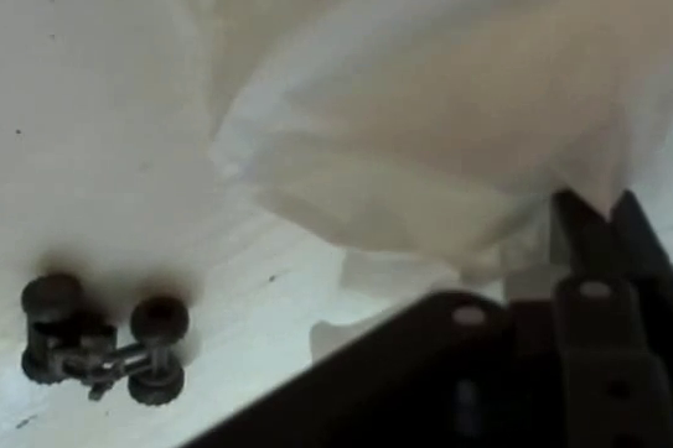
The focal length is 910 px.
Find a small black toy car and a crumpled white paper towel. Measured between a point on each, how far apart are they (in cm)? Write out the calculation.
Small black toy car: at (104, 342), depth ≈ 21.5 cm
Crumpled white paper towel: at (431, 73), depth ≈ 17.0 cm
Gap in the image plane ≈ 9.9 cm
Depth gap = 21.5 − 17.0 = 4.5 cm
Distance = √(gap in the image plane² + depth gap²) = √(9.9² + 4.5²) = 10.9 cm
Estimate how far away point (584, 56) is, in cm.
16.3
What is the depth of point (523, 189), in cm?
16.8
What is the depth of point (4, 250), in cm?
21.9
